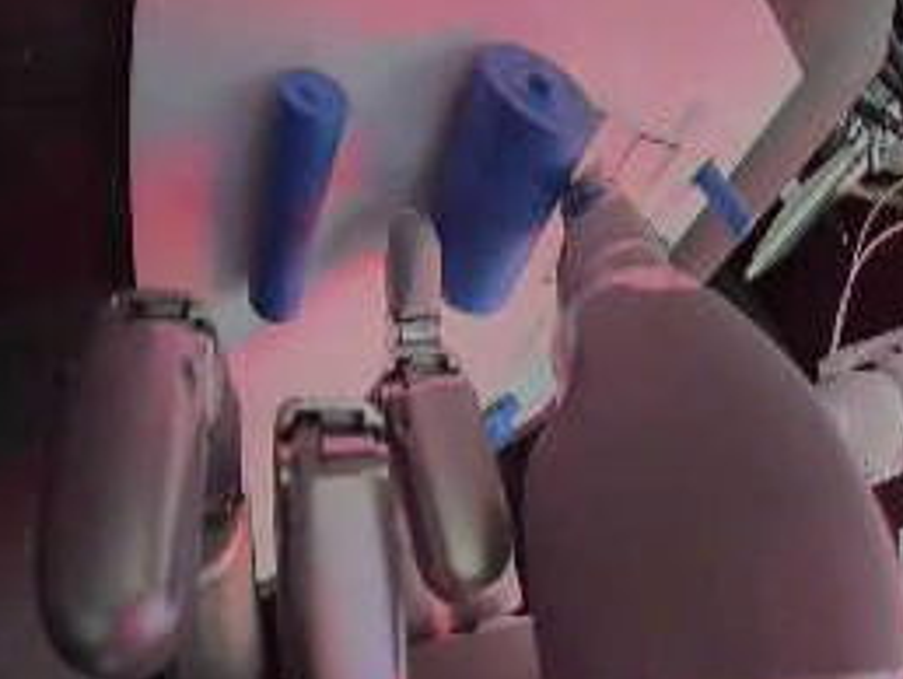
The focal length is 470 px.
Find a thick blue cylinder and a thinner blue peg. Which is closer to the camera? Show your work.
Thick blue cylinder: pixel (509, 176), depth ≈ 11.5 cm
Thinner blue peg: pixel (295, 190), depth ≈ 8.5 cm
Compare the depths: 8.5 < 11.5
Closer to the camera: thinner blue peg
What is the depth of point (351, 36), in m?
0.085
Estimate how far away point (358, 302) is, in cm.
15.4
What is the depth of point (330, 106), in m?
0.080
